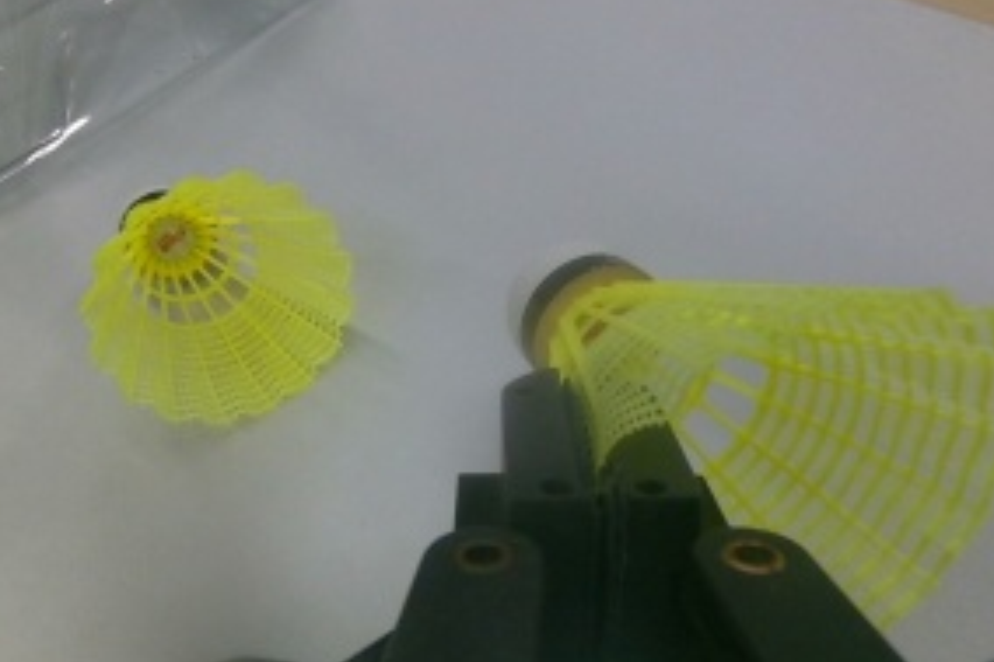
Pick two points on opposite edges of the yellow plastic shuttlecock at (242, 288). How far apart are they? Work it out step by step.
Actual size ≈ 6.4 cm
Edge pixels: (91, 352), (336, 249)
Apparent size = √((336 − 91)² + (352 − 249)²) = 266 px
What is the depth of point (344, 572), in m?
0.176
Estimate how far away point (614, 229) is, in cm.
22.6
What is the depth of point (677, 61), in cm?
26.5
